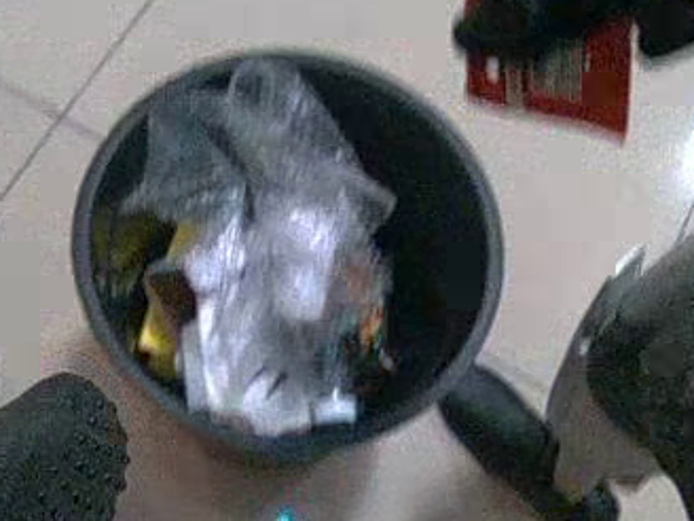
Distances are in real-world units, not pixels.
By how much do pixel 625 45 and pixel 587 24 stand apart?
3.3cm

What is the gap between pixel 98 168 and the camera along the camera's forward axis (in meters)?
0.50

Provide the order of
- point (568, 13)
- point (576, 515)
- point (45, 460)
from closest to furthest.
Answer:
point (45, 460)
point (568, 13)
point (576, 515)

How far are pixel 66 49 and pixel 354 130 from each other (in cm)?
36.6

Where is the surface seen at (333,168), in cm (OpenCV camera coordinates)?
(-0.9, -6.0, 57.3)

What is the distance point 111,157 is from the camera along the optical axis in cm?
50.7

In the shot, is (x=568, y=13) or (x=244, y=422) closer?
(x=568, y=13)

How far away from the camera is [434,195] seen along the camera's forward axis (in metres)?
0.57

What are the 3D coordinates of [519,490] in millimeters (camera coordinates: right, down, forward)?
(144, 192, 706)

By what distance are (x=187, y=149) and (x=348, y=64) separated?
0.378 ft

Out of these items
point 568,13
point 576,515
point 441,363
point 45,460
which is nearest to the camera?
point 45,460

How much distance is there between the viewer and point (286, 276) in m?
0.57

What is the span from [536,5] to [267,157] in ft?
0.92

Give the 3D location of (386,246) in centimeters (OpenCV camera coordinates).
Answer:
(2.8, -1.0, 63.0)

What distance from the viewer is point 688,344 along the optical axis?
9.3 centimetres

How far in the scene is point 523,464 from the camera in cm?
69.1

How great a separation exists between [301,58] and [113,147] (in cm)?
13.1

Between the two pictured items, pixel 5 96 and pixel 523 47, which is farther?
pixel 5 96

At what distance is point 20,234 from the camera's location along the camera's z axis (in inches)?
29.13

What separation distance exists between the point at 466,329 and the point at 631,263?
110mm

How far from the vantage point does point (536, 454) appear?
688 millimetres

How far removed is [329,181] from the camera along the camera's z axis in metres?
0.57

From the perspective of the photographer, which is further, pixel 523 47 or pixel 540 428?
pixel 540 428
